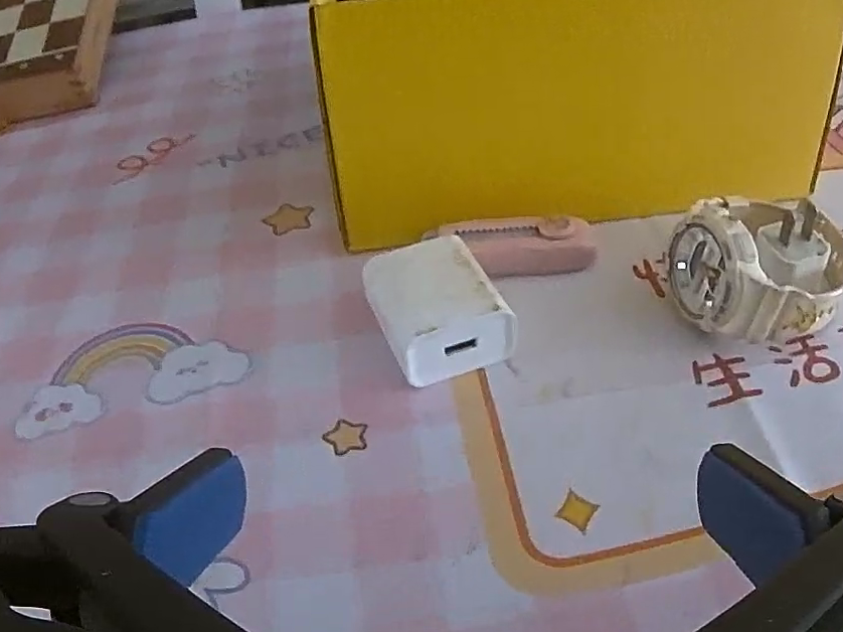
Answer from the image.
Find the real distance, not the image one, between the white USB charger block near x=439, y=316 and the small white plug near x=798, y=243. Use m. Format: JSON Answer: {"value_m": 0.151}
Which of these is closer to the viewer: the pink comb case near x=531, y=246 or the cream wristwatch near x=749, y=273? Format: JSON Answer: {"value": "cream wristwatch"}
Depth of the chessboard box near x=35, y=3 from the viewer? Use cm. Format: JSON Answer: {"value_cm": 47.0}
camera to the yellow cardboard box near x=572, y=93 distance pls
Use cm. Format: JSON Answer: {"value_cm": 30.2}
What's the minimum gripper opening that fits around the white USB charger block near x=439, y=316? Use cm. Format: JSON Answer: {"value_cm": 4.4}
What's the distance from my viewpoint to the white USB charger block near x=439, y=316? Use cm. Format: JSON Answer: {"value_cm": 26.7}
